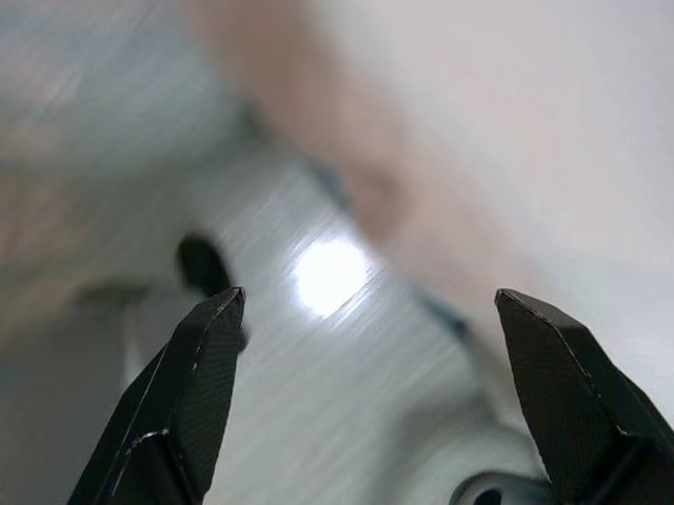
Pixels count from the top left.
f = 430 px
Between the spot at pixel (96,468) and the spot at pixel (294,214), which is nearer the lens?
spot at pixel (96,468)
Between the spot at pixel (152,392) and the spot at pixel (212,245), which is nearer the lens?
spot at pixel (152,392)
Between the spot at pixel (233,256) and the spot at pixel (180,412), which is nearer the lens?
spot at pixel (180,412)
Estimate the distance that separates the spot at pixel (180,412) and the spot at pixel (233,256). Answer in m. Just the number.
0.573
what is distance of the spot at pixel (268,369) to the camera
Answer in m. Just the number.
0.645
